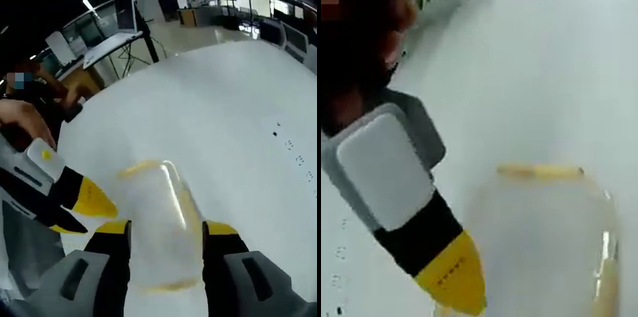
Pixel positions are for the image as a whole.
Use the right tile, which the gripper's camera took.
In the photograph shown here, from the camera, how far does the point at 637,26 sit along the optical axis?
324 millimetres

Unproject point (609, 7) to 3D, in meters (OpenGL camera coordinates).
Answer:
(0.173, 0.232, -0.367)

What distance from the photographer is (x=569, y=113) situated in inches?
11.86

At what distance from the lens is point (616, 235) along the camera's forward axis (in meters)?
0.217

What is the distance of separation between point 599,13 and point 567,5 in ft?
0.206

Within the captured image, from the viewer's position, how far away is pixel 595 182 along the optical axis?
250 mm

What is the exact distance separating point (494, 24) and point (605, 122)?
0.955ft

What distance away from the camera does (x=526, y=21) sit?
1.409 feet

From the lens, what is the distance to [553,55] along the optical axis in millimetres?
360

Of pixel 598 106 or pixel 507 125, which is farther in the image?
pixel 507 125

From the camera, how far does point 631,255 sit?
0.203 metres

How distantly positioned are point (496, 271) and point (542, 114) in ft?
0.564

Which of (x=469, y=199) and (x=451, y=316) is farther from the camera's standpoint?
(x=469, y=199)

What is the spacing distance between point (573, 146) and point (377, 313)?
29.2 centimetres

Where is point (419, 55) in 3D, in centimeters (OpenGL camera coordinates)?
(-12.4, 19.4, -53.1)

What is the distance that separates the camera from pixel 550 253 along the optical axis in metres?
0.238

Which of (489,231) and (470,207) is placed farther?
(470,207)
